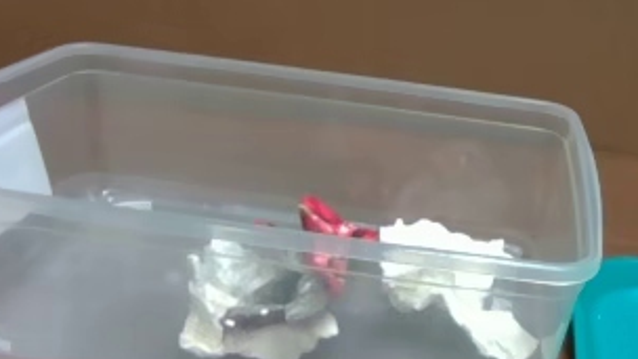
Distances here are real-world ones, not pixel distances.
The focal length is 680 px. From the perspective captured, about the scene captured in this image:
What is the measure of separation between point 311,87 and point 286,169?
6.0cm

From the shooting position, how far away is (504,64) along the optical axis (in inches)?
22.79

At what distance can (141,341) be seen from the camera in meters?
0.315

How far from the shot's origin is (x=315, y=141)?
0.437 metres

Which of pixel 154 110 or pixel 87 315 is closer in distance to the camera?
pixel 87 315

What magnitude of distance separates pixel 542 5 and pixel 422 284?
0.376 metres

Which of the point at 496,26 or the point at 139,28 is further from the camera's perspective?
the point at 139,28

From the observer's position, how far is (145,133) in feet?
1.522

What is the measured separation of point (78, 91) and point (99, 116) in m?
0.021

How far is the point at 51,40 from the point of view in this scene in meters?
0.682

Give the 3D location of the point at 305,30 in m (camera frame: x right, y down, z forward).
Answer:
(-0.009, -0.128, 0.612)

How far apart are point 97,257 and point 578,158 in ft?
0.728

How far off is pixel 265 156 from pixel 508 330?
233mm

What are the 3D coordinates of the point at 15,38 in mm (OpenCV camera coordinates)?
(-267, -125, 691)

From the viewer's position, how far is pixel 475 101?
39.5 cm

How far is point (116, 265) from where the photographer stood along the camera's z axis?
0.297 metres

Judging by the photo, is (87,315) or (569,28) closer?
(87,315)

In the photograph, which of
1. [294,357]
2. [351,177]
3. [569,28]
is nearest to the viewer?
[294,357]

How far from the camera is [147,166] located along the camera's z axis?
476 mm

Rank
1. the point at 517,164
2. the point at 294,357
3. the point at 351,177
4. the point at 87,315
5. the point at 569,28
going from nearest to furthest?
the point at 294,357 < the point at 87,315 < the point at 517,164 < the point at 351,177 < the point at 569,28

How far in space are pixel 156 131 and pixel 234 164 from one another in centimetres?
5.1

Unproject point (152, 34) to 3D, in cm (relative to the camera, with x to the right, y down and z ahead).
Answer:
(-14.2, -12.6, 65.2)

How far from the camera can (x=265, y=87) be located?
0.430m
